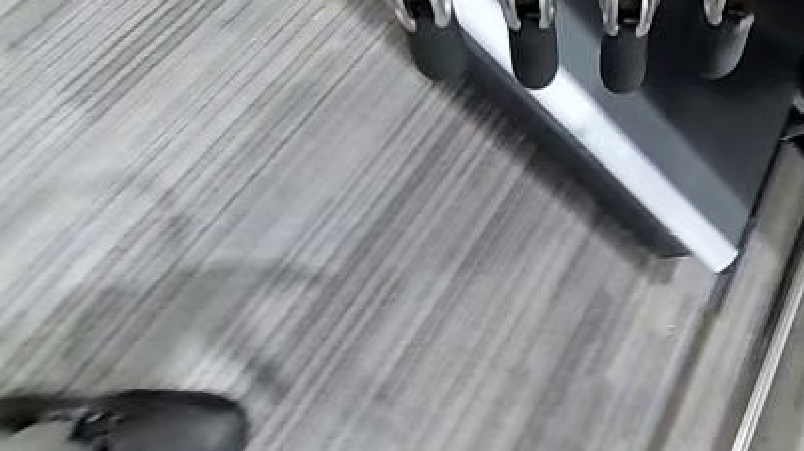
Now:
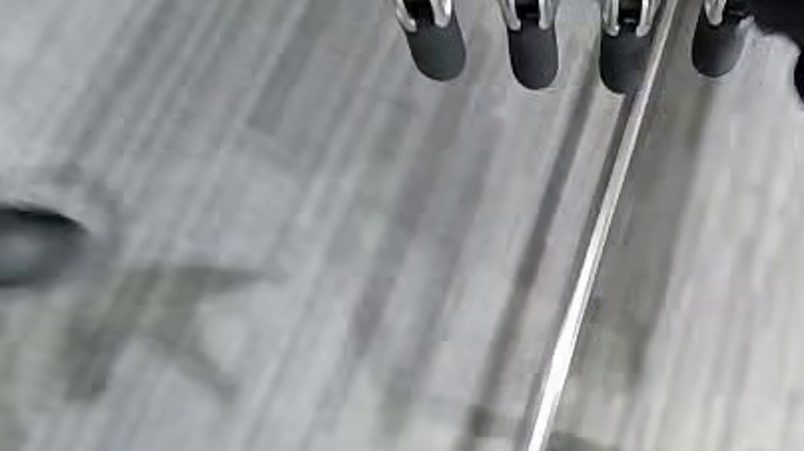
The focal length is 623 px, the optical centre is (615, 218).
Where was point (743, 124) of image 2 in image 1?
out of view
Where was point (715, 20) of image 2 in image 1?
on the gripper
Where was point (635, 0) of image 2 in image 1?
on the gripper
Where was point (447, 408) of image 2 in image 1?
out of view
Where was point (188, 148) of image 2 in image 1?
[321, 425]
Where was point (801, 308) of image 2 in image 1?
out of view
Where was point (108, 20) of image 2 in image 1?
[280, 304]
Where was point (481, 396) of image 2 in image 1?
out of view
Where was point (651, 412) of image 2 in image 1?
out of view
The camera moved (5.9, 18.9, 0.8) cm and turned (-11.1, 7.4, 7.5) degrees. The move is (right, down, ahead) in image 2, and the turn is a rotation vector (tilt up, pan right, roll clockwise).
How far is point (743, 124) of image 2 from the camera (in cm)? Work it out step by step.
Match in image 1: out of view, so can't triangulate
Estimated depth ≈ 125.1 cm
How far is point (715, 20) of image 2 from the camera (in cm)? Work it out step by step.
Match in image 1: it moves with the camera, so can't triangulate
Estimated depth ≈ 14.2 cm
